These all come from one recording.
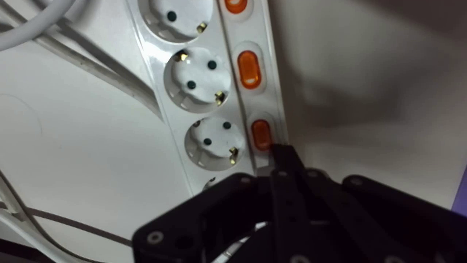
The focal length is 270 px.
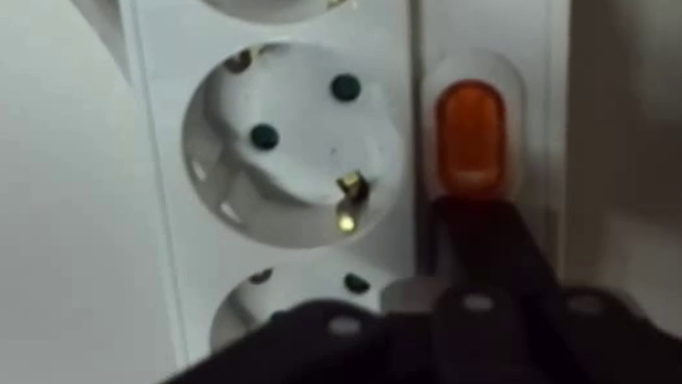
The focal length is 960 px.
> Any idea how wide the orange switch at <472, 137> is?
12mm
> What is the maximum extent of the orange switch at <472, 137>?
Best guess, 21mm.
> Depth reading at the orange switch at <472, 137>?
It's about 165mm away.
